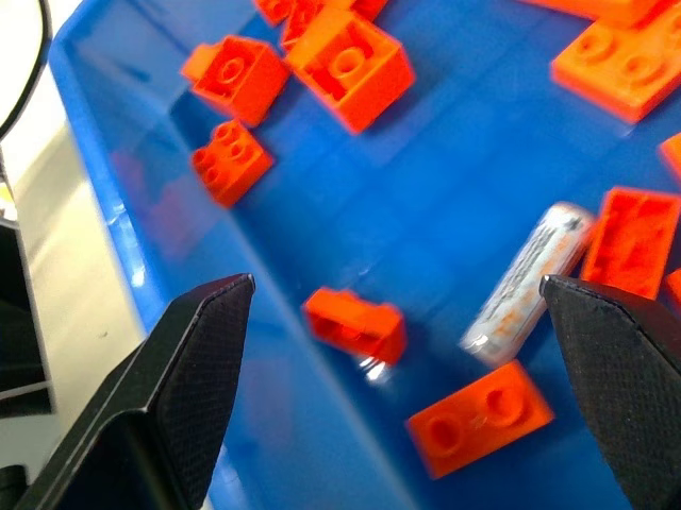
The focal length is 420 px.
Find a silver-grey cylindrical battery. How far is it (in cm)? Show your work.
Position in the image: (530, 279)
Edge pixels: (480, 359), (580, 207)
Apparent size = √((580 − 480)² + (359 − 207)²) = 182 px
Real size ≈ 5.1 cm
Depth = focal length × real size ÷ apparent size = 420 × 5.1 ÷ 182 = 11.8 cm
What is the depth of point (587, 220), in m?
0.12
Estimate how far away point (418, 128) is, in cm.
16.1
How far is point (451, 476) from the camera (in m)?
0.12
